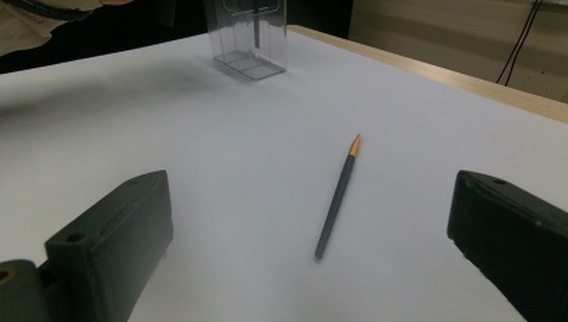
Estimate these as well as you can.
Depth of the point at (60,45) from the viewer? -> 673 mm.
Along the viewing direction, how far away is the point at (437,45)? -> 1335 mm.
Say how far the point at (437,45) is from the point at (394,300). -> 1442 mm.
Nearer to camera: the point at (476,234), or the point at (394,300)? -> The point at (476,234).
